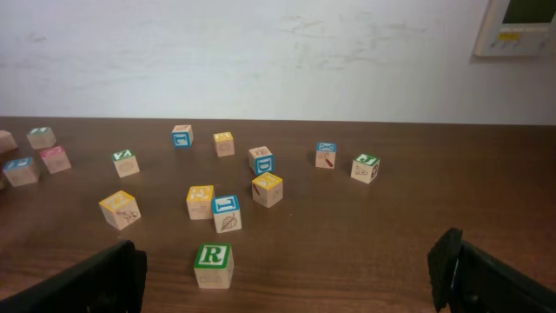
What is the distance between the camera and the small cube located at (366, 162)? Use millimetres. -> 413 millimetres
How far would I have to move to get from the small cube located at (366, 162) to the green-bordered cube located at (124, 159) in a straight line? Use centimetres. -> 36.7 centimetres
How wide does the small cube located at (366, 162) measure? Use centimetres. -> 3.4 centimetres
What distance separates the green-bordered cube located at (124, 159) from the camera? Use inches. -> 17.1 inches
